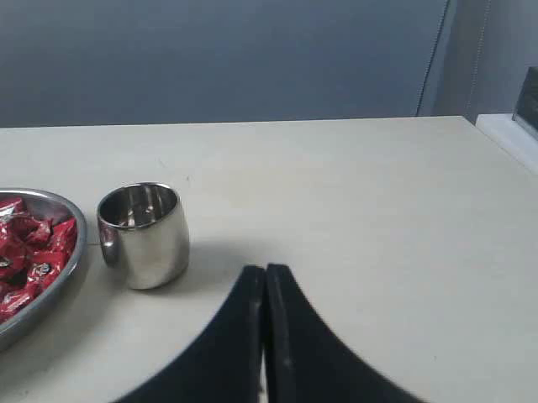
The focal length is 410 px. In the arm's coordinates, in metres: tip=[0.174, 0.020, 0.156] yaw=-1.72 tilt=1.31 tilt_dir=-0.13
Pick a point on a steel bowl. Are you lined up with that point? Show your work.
Steel bowl: at (44, 205)
Where the gripper would land if it went straight down: below the picture
Gap right in the picture ≈ -0.234 m
Gap up in the picture ≈ 0.260 m
Picture right, in the arm's axes = (cos(yaw), sin(yaw)) = (cos(-1.72), sin(-1.72)) = (-0.149, -0.989)
Picture up, in the arm's axes = (-sin(yaw), cos(yaw)) = (0.989, -0.149)
Move = gap right × picture right + gap up × picture up = -0.234 × (-0.149, -0.989) + 0.260 × (0.989, -0.149) = (0.292, 0.193) m
Target = tip + move = (0.174, 0.020) + (0.292, 0.193) = (0.466, 0.213) m
Length of the move = √(0.292² + 0.193²) = 0.350 m
Lined up (within 0.02 m)? 0.350 ≥ 0.02, so no
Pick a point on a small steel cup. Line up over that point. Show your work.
Small steel cup: at (140, 216)
Where the gripper would land if it went straight down: below the picture
Gap right in the picture ≈ -0.121 m
Gap up in the picture ≈ 0.216 m
Picture right, in the arm's axes = (cos(yaw), sin(yaw)) = (cos(-1.72), sin(-1.72)) = (-0.149, -0.989)
Picture up, in the arm's axes = (-sin(yaw), cos(yaw)) = (0.989, -0.149)
Move = gap right × picture right + gap up × picture up = -0.121 × (-0.149, -0.989) + 0.216 × (0.989, -0.149) = (0.232, 0.087) m
Target = tip + move = (0.174, 0.020) + (0.232, 0.087) = (0.406, 0.107) m
Length of the move = √(0.232² + 0.087²) = 0.248 m
Lined up to begin with (within 0.02 m)? 0.248 ≥ 0.02, so no
